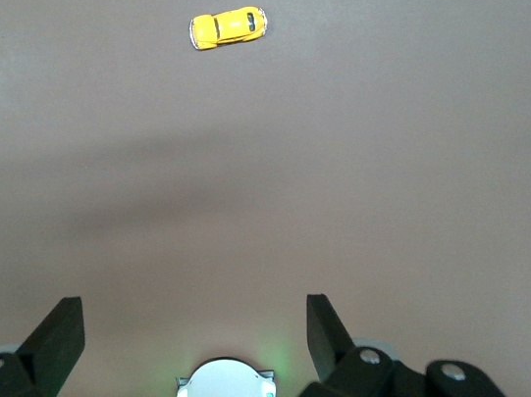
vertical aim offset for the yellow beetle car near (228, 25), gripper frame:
0.207 meters up
